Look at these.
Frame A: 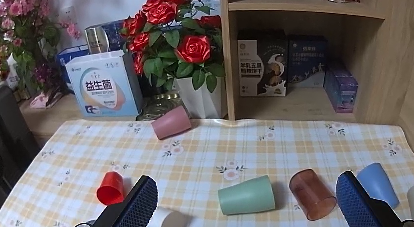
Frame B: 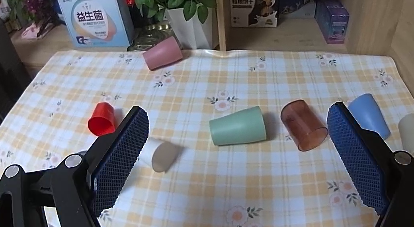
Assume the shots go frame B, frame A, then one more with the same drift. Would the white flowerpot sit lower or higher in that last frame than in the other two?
lower
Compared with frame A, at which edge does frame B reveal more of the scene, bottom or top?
bottom
